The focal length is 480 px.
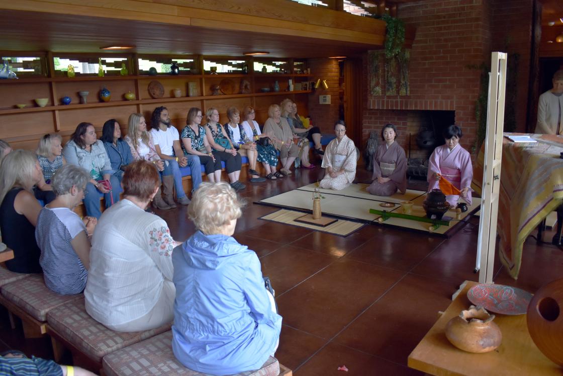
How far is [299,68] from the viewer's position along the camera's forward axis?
33.3ft

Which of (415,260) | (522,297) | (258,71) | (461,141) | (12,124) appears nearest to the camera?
(522,297)

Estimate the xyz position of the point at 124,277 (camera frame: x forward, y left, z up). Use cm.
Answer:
(237, 78, -44)

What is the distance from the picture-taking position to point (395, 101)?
8.36 m

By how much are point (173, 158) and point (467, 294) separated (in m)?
4.67

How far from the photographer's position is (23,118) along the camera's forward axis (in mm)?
5898

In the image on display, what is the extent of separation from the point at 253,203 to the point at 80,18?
313 centimetres

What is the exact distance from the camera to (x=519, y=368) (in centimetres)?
201

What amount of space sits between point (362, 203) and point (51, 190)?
352 centimetres

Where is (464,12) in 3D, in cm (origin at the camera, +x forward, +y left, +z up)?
(751, -287, 276)

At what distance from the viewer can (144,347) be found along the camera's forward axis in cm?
222

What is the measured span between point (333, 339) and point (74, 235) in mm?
1654

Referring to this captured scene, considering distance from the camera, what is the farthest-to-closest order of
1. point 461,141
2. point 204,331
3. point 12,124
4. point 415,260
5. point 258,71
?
point 258,71, point 461,141, point 12,124, point 415,260, point 204,331

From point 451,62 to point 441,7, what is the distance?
34.8 inches

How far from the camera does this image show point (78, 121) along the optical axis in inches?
255

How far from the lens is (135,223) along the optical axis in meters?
2.35

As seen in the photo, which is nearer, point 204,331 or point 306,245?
point 204,331

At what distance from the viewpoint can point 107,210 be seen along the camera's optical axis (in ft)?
8.06

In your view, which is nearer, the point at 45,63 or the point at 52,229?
the point at 52,229

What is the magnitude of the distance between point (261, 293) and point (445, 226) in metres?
3.45

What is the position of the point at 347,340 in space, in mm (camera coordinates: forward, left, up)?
(2941, -404, -935)

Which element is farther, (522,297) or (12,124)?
(12,124)

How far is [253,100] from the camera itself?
901cm
